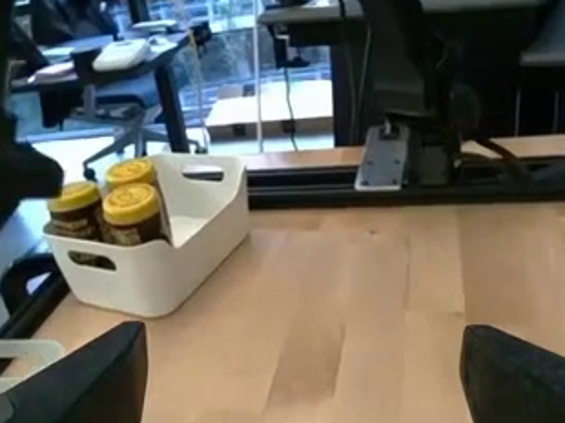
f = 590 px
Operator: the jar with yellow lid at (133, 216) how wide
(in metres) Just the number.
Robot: 0.046
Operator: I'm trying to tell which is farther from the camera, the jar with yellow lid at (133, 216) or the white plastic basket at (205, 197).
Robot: white plastic basket
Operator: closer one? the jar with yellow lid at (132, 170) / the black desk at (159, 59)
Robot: jar with yellow lid
